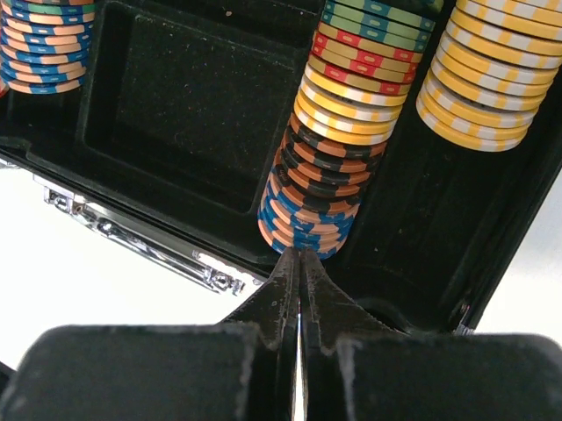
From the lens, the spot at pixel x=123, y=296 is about 23.8 centimetres away.
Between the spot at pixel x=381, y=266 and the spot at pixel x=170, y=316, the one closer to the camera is the spot at pixel x=381, y=266.
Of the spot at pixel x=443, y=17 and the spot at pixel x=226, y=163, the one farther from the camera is the spot at pixel x=226, y=163.
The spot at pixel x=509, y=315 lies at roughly 16.7 centimetres from the camera.
